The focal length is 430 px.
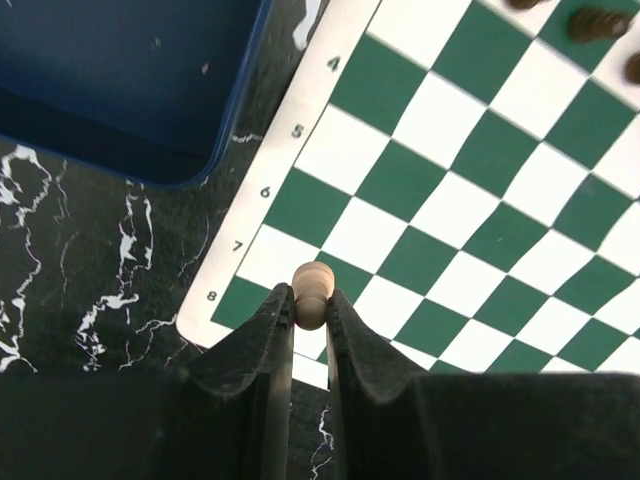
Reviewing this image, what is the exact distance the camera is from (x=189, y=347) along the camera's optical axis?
0.908 ft

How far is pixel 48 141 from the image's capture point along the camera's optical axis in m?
0.168

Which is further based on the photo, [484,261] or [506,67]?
[484,261]

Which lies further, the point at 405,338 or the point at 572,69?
the point at 405,338

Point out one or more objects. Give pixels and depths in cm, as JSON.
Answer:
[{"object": "dark blue tray", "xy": [81, 90], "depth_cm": 20.4}]

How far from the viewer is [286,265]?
0.254 meters

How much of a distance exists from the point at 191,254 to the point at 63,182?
76 millimetres

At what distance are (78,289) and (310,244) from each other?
5.54 inches

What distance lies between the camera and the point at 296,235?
0.246m

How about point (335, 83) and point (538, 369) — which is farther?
point (538, 369)

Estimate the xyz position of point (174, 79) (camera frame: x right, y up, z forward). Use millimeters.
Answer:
(-69, 76, 205)

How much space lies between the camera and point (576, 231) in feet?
0.837

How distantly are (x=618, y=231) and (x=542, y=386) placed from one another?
0.907ft

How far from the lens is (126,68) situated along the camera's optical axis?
0.662 ft

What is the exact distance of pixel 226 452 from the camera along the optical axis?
5.3cm

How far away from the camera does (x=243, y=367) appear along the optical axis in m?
0.078

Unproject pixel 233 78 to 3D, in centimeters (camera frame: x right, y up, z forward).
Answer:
(-4.1, 7.7, 20.6)
